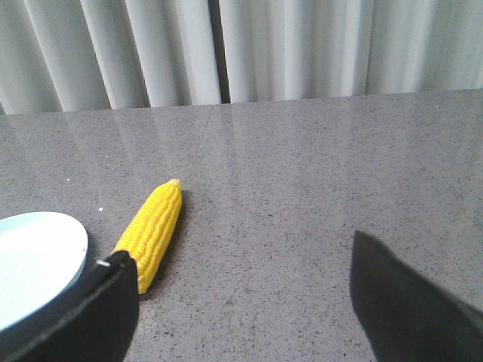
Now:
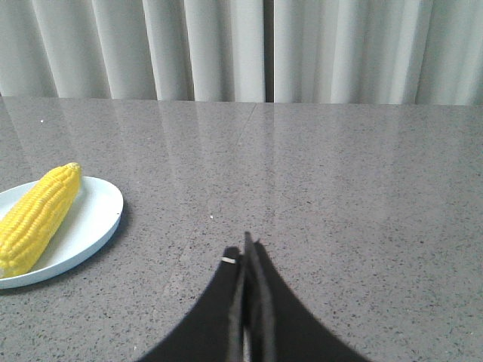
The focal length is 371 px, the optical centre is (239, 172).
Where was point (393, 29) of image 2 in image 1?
[338, 23]
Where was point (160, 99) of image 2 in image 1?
[114, 108]
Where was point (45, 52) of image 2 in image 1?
out of view
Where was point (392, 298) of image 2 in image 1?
[350, 309]
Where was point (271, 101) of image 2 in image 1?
[227, 102]
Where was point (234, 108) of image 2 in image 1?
[191, 113]
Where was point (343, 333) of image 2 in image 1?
[308, 352]
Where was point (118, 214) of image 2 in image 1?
[84, 250]
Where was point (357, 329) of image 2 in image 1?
[320, 345]
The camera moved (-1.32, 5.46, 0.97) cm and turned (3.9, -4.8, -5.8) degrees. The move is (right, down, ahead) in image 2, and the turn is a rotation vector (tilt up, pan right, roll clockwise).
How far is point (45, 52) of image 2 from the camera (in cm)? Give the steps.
Same point in image 1: out of view, so can't triangulate
Depth ≈ 84.1 cm
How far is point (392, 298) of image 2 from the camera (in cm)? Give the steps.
Same point in image 1: (350, 309)
Lens distortion: small
Corrected for the turn = (350, 309) rotated by (-3.9, 4.8, 5.8) degrees = (372, 356)
Disparity in y = 356 - 298 = 58 px
Pixels from centre = 356 - 172 = 184 px
Depth = (focal length · move down - pixels from centre · move ahead) / disparity = (371 · 5.46 - 184 · 0.97) / 58 = (2025.66 - 178.48) / 58 = 1847.18 / 58 = 31.8 cm
